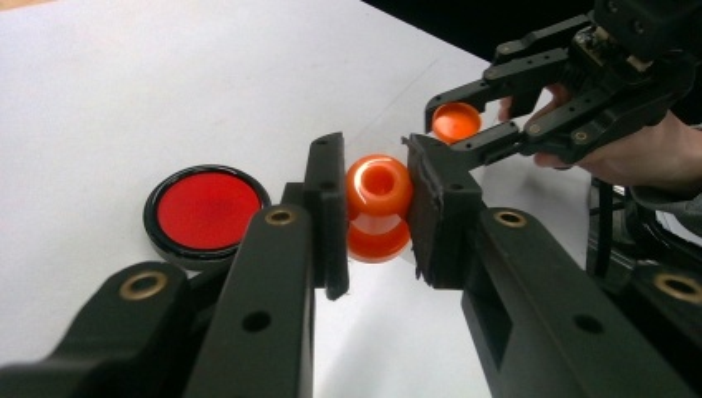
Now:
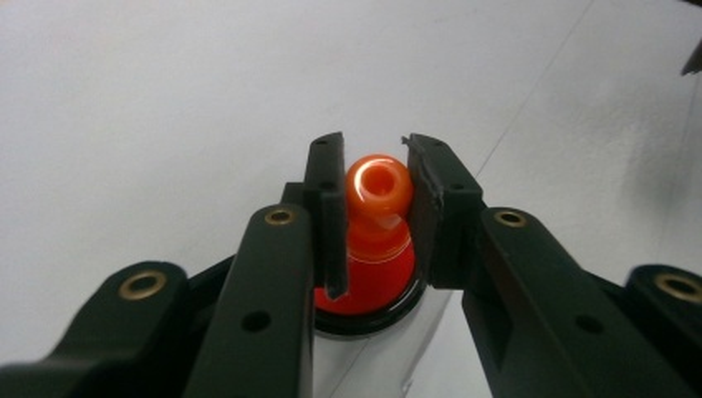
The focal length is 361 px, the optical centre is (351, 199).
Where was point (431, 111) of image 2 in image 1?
[295, 129]
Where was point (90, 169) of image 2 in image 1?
[7, 155]
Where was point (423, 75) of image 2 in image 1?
[293, 104]
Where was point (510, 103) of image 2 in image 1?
[357, 127]
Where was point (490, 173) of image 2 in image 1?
hidden
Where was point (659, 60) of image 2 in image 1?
hidden
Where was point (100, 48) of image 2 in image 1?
[23, 68]
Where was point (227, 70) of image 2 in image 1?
[135, 91]
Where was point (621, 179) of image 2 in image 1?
hidden
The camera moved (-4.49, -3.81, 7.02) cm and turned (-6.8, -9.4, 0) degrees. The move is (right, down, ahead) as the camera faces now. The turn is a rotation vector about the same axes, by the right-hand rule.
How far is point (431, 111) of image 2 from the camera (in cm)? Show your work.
Match in image 1: (295, 129)
Lens distortion: small
Without the rotation = (295, 129) rotated by (6.8, 9.4, 0) degrees = (354, 84)
Disparity in x = 354 - 431 = -77 px
Pixels from centre = 354 - 351 = 3 px
Depth = (focal length · move right - pixels from centre · move ahead) / disparity = (361 · (-4.49) - 3 · 7.02) / (-77) = (-1620.89 - 21.06) / (-77) = -1641.95 / (-77) = 21.3 cm
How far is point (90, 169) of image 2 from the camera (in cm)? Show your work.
Match in image 1: (7, 155)
Lens distortion: small
Without the rotation = (7, 155) rotated by (6.8, 9.4, 0) degrees = (100, 119)
Disparity in y = 119 - 169 = -50 px
Pixels from centre = 119 - 199 = -80 px
Depth = (focal length · move down - pixels from centre · move ahead) / disparity = (361 · (-3.81) - (-80) · 7.02) / (-50) = (-1375.41 - (-561.6)) / (-50) = -813.81 / (-50) = 16.3 cm
